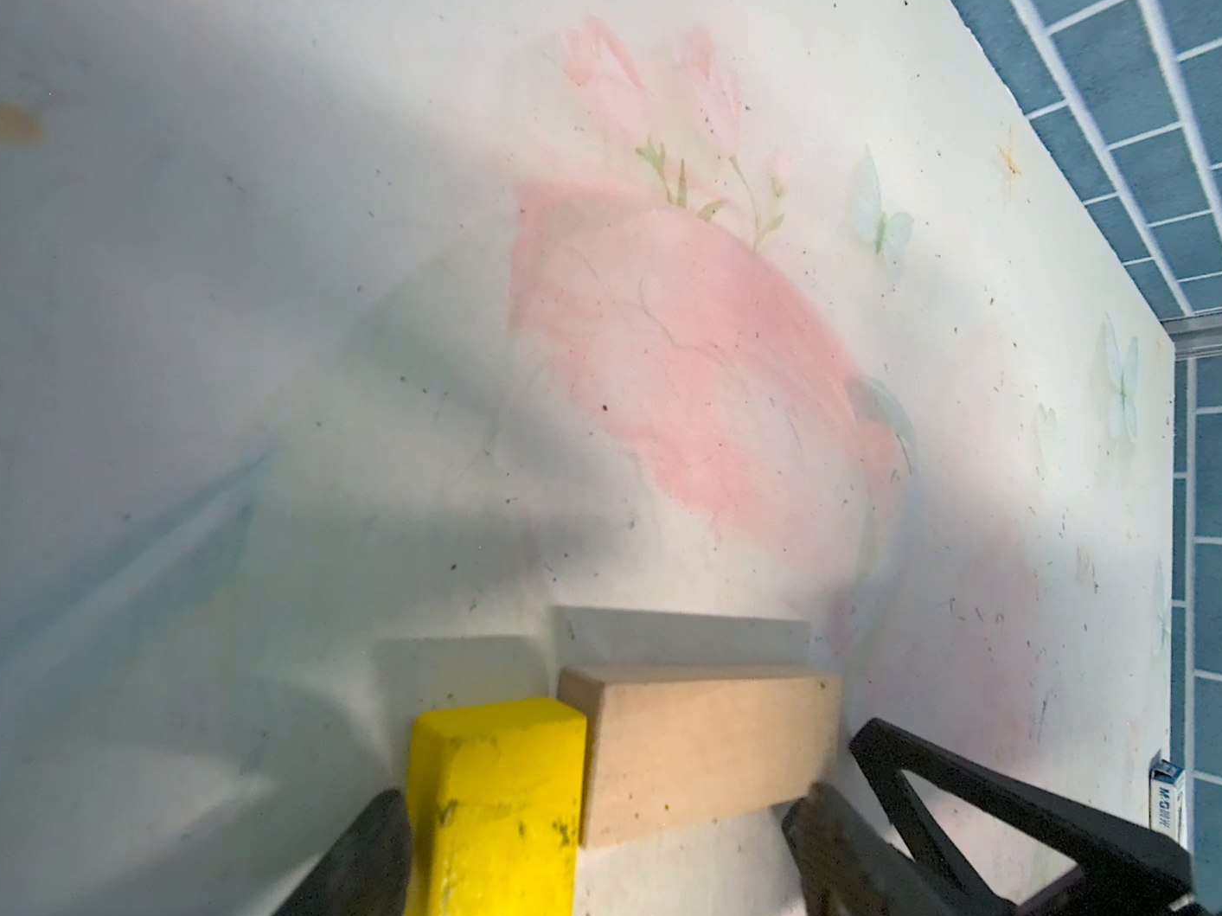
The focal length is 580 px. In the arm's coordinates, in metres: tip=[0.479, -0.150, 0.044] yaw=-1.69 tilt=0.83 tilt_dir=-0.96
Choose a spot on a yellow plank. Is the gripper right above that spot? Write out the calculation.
Yellow plank: pixel (492, 806)
Spot straight below the gripper: (550, 760)
Offset right in the image ≈ -0.012 m
Offset up in the image ≈ -0.003 m
Image right, in the arm's axes = (cos(yaw), sin(yaw)) = (cos(-1.69), sin(-1.69)) = (-0.119, -0.993)
Image up, in the arm's axes = (-sin(yaw), cos(yaw)) = (0.993, -0.119)
Move = offset right × image right + offset up × image up = -0.012 × (-0.119, -0.993) + (-0.003) × (0.993, -0.119) = (-0.002, 0.012) m
Target = tip + move = (0.479, -0.150) + (-0.002, 0.012) = (0.477, -0.138) m
Length of the move = √((-0.002)² + 0.012²) = 0.012 m
Lined up (within 0.02 m)? 0.012 < 0.02, so yes
